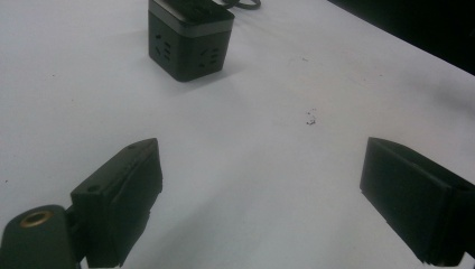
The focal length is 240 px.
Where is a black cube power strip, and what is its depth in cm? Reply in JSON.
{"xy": [191, 24], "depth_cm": 18.9}
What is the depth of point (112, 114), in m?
0.178
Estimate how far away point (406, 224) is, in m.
0.073
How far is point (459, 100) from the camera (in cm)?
36.9
